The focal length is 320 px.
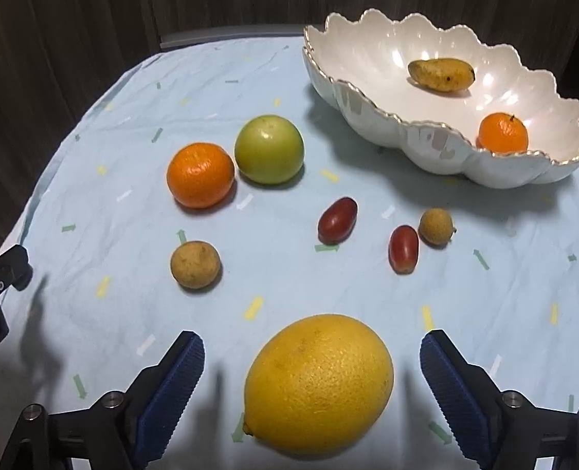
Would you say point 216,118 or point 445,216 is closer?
point 445,216

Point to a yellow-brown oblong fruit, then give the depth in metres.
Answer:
(442, 74), 0.266 metres

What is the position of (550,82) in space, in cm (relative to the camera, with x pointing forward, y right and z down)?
(22.8, 28.2, -17.4)

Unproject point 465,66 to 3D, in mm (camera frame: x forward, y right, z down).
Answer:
(267, 184, -185)

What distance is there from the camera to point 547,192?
0.681 feet

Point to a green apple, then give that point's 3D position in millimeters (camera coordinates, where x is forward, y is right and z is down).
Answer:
[270, 149], at (194, -12, -54)

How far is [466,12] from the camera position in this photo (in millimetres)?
479

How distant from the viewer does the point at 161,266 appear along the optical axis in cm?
18.1

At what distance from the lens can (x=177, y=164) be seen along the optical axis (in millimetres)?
189

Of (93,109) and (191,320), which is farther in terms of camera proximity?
(93,109)

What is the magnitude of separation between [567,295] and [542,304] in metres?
0.029

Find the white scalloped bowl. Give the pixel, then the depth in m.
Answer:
(410, 140), 0.174 m

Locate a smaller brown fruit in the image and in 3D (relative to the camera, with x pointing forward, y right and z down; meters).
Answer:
[436, 226], at (0.177, 0.088, -0.006)

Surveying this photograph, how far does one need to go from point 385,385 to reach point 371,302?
0.066 meters

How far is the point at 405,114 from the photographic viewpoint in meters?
0.263

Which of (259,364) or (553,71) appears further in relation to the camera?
(553,71)

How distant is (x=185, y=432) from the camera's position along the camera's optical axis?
0.124 meters

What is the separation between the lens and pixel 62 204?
212mm

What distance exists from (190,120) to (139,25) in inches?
22.35

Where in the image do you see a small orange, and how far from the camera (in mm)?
(503,133), 205 mm

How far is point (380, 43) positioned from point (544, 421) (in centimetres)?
37.8

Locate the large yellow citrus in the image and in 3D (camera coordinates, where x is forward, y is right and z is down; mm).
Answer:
[319,387], at (94, 9, 49)

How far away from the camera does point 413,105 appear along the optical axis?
0.274m
